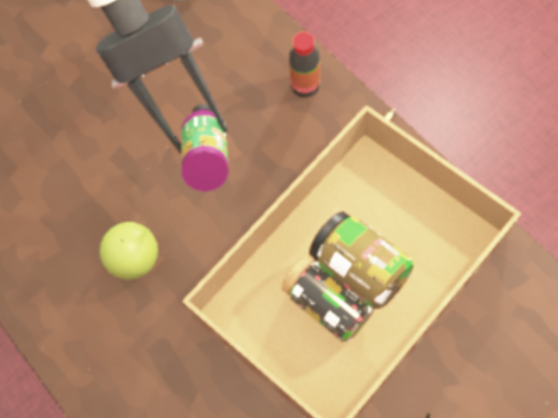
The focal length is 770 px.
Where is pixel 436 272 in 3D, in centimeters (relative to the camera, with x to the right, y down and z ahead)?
(21.9, 8.9, 108.0)

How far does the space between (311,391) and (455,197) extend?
346mm

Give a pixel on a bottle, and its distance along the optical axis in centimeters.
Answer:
(204, 150), 93.8 centimeters

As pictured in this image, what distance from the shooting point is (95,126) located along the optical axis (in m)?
1.206

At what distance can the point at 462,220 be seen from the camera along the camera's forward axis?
110.9 cm

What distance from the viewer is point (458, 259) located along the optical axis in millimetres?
1086

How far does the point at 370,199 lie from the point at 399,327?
0.192 meters

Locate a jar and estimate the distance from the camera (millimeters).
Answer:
(326,299), 1004 millimeters

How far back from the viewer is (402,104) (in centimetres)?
213.8

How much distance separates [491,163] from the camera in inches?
80.82

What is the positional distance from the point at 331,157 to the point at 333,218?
14.8cm

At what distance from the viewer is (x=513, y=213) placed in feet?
3.394

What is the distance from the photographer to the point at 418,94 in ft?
7.049

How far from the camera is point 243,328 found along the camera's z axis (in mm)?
1062

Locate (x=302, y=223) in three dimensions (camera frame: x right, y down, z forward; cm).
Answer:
(3.4, 2.1, 112.0)
